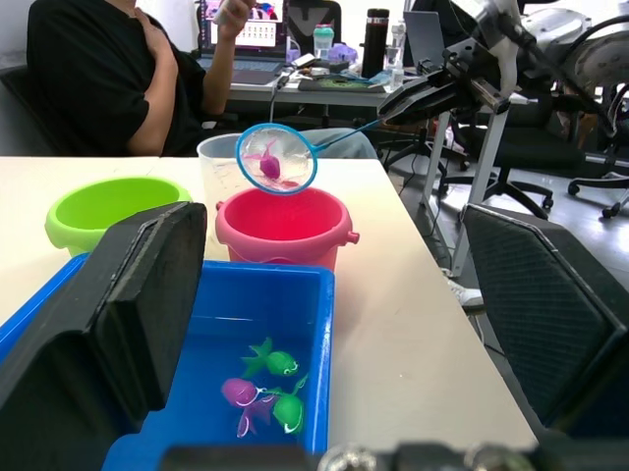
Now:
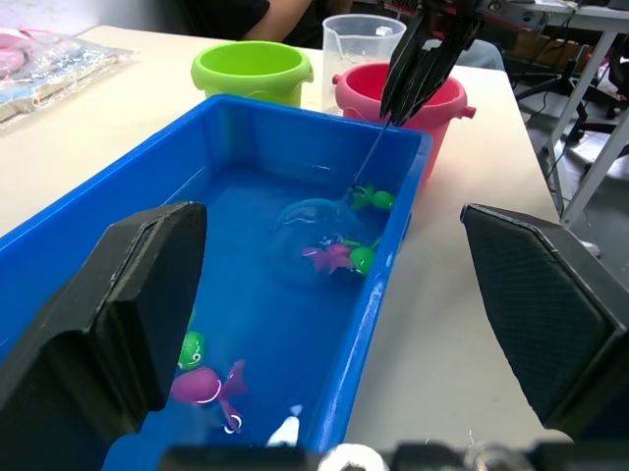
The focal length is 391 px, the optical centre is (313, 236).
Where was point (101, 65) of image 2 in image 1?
out of view
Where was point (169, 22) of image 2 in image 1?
[27, 143]
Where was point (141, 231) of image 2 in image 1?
on the gripper
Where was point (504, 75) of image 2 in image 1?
[376, 162]
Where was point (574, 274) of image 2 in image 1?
on the gripper
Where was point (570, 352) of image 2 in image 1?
on the gripper
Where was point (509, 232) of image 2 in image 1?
on the gripper
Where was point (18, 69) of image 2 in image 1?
out of view
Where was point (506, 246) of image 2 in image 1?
on the gripper
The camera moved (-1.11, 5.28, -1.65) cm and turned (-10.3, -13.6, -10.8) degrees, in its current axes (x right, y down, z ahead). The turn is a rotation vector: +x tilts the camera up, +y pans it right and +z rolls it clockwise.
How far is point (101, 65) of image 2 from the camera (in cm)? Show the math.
Match in image 1: out of view, so can't triangulate
Depth by eye ≈ 55.7 cm
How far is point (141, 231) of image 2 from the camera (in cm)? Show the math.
Match in image 1: it moves with the camera, so can't triangulate
Depth by eye ≈ 6.8 cm
